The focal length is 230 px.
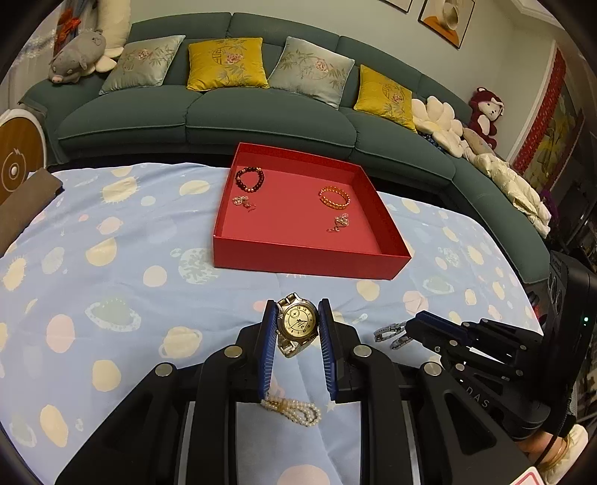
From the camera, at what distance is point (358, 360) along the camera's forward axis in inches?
2.86

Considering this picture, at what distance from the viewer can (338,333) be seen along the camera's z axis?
0.301ft

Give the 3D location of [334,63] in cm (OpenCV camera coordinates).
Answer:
(19.1, -103.0, 95.6)

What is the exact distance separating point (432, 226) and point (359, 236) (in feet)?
0.728

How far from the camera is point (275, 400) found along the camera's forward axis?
0.545ft

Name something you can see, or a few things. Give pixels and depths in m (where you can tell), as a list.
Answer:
- tray (309,259): 0.252 m
- sofa (261,116): 0.762 m
- tablecloth (112,268): 0.202 m
- pearl bracelet (292,407)
- gold watch (297,323): 0.114 m

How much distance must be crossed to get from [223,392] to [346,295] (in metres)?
0.227

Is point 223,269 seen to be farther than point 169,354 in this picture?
Yes

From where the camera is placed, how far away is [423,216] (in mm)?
464

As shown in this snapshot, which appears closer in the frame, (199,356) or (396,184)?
(199,356)

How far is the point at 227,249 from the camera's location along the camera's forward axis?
22.8 cm

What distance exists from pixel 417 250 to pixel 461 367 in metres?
0.297

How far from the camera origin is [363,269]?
27.9 centimetres

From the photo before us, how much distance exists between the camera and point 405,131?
1.060 metres

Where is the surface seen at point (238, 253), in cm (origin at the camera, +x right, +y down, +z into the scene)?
(-6.4, 0.3, 23.5)

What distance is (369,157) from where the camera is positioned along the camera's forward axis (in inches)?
36.62

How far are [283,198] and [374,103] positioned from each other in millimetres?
1129

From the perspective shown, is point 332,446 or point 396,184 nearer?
point 332,446
